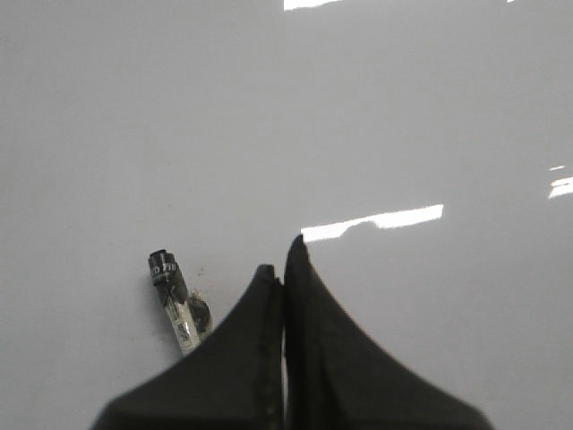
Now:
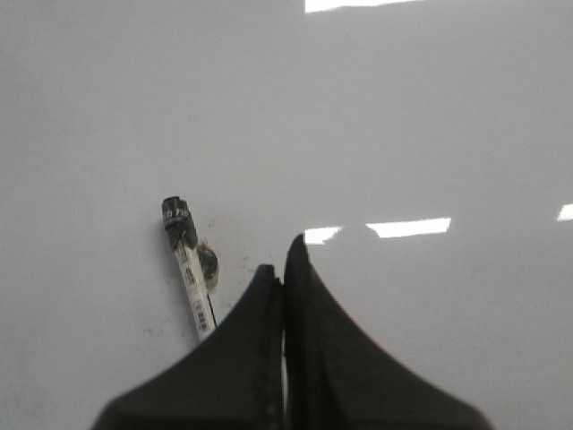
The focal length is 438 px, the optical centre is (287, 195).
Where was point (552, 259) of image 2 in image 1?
[543, 276]
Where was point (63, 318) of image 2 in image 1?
[58, 385]
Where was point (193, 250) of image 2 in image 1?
[184, 304]
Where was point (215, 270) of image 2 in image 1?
[208, 323]
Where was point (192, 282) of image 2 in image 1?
[185, 339]
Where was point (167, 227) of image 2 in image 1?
[156, 284]
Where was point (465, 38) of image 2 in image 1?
[436, 62]
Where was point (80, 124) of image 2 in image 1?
[57, 185]
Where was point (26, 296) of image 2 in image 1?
[19, 366]
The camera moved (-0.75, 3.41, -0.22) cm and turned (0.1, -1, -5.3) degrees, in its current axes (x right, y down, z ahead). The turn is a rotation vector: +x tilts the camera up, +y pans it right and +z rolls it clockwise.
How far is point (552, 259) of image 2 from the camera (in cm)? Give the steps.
Match in image 1: (543, 276)
Lens distortion: small
Without the rotation = (543, 276) rotated by (-0.1, 1, 5.3) degrees = (545, 302)
Disparity in y = 302 - 259 = 43 px
Pixels from centre = 302 - 195 = 107 px
Depth = (focal length * move down - pixels from centre * move ahead) / disparity = (438 * 3.41 - 107 * (-0.22)) / 43 = (1493.58 - (-23.54)) / 43 = 1517.12 / 43 = 35.3 cm
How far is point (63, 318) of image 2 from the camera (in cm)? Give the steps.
Match in image 1: (58, 385)
Lens distortion: small
Without the rotation = (58, 385) rotated by (-0.1, 1, 5.3) degrees = (51, 363)
Disparity in y = 363 - 318 = 45 px
Pixels from centre = 363 - 195 = 168 px
Depth = (focal length * move down - pixels from centre * move ahead) / disparity = (438 * 3.41 - 168 * (-0.22)) / 45 = (1493.58 - (-36.96)) / 45 = 1530.54 / 45 = 34.0 cm
